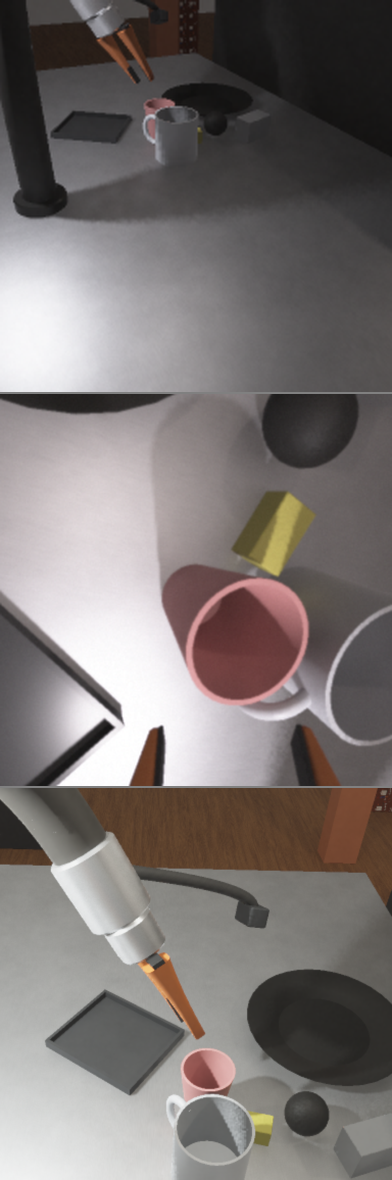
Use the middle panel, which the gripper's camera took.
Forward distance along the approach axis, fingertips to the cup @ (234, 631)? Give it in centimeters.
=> 9.7 cm
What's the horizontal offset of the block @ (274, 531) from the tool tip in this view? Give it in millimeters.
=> right 39 mm
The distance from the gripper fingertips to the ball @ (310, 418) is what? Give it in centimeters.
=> 16.8 cm
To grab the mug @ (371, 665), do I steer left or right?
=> right
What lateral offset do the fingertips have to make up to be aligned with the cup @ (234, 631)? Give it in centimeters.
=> right 1.4 cm
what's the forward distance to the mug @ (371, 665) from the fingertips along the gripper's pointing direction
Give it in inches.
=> 3.9 in
